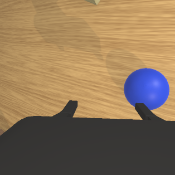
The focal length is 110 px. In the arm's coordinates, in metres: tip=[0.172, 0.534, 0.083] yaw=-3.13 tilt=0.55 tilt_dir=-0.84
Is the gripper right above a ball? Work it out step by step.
Ball: at (146, 88)
Going straight down, the gripper lands at: (122, 105)
Gap right in the image: about 0.045 m
Gap up in the image: about 0.023 m
Image right, in the arm's axes = (cos(yaw), sin(yaw)) = (cos(-3.13), sin(-3.13)) = (-1.000, -0.012)
Image up, in the arm's axes = (-sin(yaw), cos(yaw)) = (0.012, -1.000)
Move = gap right * image right + gap up * image up = 0.045 * (-1.000, -0.012) + 0.023 * (0.012, -1.000) = (-0.045, -0.024) m
Goal = tip + move = (0.172, 0.534) + (-0.045, -0.024) = (0.127, 0.510) m
Length of the move = sqrt((-0.045)^2 + (-0.024)^2) = 0.051 m
Lined up (within 0.02 m)? 0.051 >= 0.02, so no
